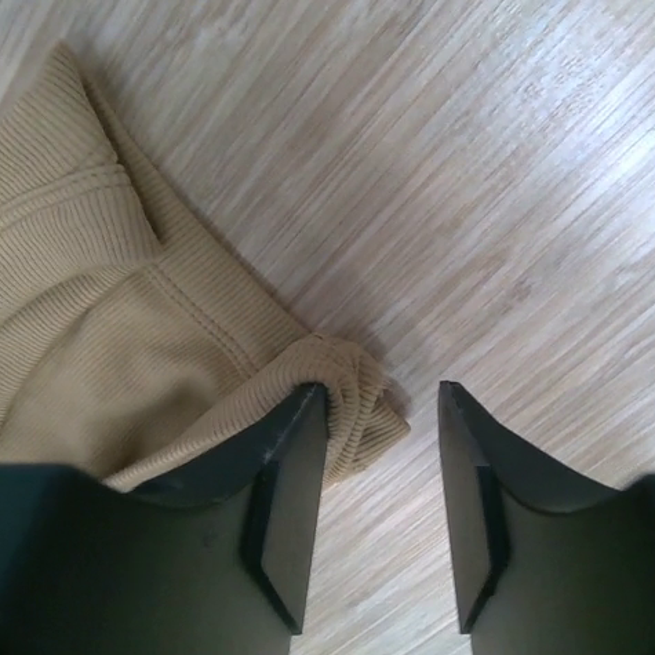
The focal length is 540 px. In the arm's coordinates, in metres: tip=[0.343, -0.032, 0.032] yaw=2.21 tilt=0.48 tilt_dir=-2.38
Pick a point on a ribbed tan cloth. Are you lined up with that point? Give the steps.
Ribbed tan cloth: pixel (115, 344)
Going straight down, the gripper lands at: (384, 373)
Offset right in the image ≈ -0.081 m
Offset up in the image ≈ 0.009 m
Image right, in the arm's axes = (cos(yaw), sin(yaw)) = (cos(2.21), sin(2.21)) = (-0.597, 0.803)
Image up, in the arm's axes = (-sin(yaw), cos(yaw)) = (-0.803, -0.597)
Move = offset right × image right + offset up × image up = -0.081 × (-0.597, 0.803) + 0.009 × (-0.803, -0.597) = (0.041, -0.070) m
Target = tip + move = (0.343, -0.032) + (0.041, -0.070) = (0.384, -0.102) m
Distance to move = √(0.041² + (-0.070)²) = 0.081 m
Lined up (within 0.02 m)? 0.081 ≥ 0.02, so no
